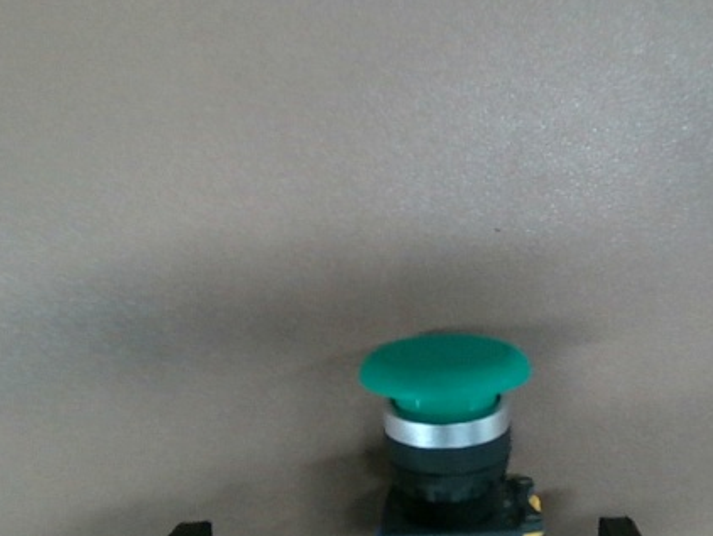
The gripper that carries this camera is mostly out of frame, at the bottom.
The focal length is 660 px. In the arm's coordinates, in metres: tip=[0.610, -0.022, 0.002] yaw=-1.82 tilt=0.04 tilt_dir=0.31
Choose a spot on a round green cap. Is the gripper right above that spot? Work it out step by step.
Round green cap: pixel (440, 376)
Going straight down, the gripper lands at: (406, 531)
Error right in the image ≈ 0.009 m
Error up in the image ≈ 0.042 m
Image right, in the arm's axes = (cos(yaw), sin(yaw)) = (cos(-1.82), sin(-1.82)) = (-0.247, -0.969)
Image up, in the arm's axes = (-sin(yaw), cos(yaw)) = (0.969, -0.247)
Move = error right · image right + error up · image up = 0.009 · (-0.247, -0.969) + 0.042 · (0.969, -0.247) = (0.038, -0.019) m
New position = tip + move = (0.610, -0.022) + (0.038, -0.019) = (0.648, -0.041) m
Distance to move = √(0.038² + (-0.019)²) = 0.042 m
Lined up (within 0.02 m)? 0.042 ≥ 0.02, so no
